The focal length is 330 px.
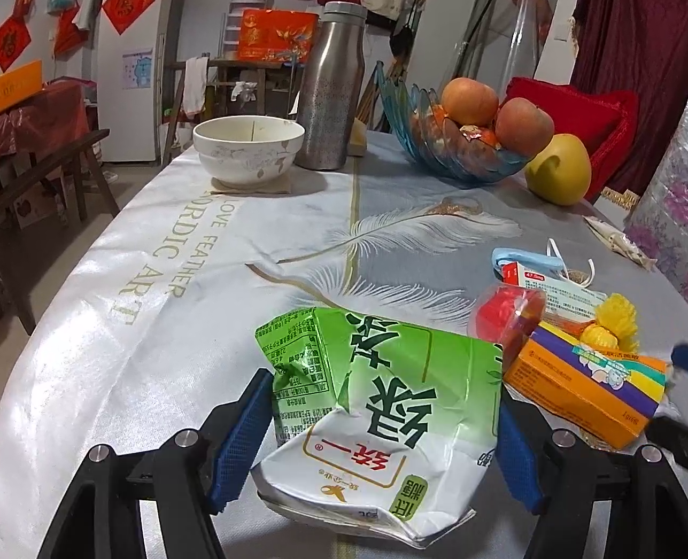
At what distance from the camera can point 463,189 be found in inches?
16.65

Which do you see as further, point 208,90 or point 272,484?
point 208,90

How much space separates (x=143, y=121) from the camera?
1735 millimetres

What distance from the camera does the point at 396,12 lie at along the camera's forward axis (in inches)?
62.01

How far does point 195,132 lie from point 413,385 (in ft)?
1.037

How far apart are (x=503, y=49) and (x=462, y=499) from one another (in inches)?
100.94

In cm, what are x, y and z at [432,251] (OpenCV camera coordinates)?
(7.6, -2.5, 27.9)

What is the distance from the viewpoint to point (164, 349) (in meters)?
0.160

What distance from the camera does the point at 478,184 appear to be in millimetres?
444

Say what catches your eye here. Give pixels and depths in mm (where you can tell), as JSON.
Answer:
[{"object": "box", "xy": [584, 389], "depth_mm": 141}, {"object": "crushed green drink carton", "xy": [375, 410], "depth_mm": 91}, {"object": "yellow pomelo", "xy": [559, 170], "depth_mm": 428}, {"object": "steel flask", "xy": [332, 90], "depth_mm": 335}, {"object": "glass fruit bowl", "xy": [461, 143]}, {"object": "white bowl", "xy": [249, 151], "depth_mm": 275}]

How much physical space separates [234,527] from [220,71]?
2.096m

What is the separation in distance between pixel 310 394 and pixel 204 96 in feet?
6.533

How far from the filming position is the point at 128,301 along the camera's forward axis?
0.592 feet

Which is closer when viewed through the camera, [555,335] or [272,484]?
[272,484]

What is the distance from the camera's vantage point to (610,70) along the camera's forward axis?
593 millimetres

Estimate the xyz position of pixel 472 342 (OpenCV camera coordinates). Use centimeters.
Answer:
(4.4, 2.2, 10.6)

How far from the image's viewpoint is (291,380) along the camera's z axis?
0.352 feet
